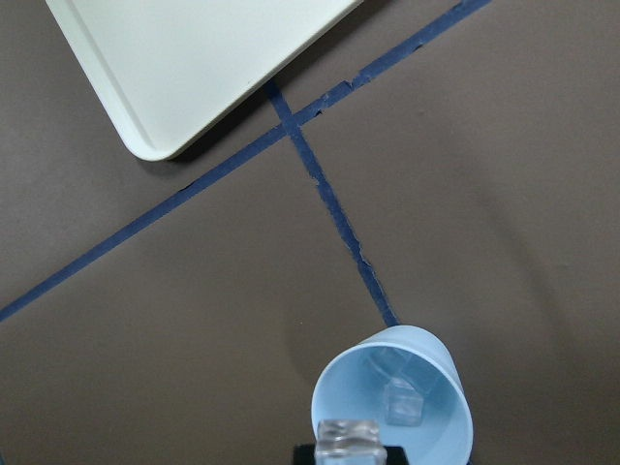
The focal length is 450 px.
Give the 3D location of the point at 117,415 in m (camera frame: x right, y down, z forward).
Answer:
(-0.160, 0.153, 0.371)

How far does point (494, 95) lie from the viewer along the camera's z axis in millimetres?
272

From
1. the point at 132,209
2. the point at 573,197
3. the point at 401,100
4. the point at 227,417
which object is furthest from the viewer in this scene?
the point at 132,209

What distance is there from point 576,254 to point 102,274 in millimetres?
347

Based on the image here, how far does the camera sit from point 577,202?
10.22 inches

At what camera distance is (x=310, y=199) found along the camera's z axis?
31.2cm

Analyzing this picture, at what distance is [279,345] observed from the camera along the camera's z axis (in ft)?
1.06

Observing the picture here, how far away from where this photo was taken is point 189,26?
33.7cm

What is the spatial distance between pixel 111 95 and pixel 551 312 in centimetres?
35.3

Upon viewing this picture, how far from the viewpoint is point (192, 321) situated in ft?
1.13

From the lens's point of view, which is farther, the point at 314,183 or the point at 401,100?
the point at 314,183

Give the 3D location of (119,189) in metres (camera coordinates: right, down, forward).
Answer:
(-0.156, -0.034, 0.364)

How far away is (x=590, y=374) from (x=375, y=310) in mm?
130

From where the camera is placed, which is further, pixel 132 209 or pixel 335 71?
pixel 132 209

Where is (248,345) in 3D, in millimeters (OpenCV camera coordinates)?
(-46, 84, 330)

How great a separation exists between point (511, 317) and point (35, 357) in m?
0.39

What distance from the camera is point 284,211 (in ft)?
1.04

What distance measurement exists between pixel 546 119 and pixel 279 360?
0.23m

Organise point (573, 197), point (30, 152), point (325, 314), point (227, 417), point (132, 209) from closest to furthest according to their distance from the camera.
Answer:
point (573, 197) → point (325, 314) → point (227, 417) → point (132, 209) → point (30, 152)

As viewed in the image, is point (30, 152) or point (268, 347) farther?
point (30, 152)

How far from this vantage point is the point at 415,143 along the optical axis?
288 millimetres

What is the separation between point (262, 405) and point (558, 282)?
216 millimetres

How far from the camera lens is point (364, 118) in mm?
298
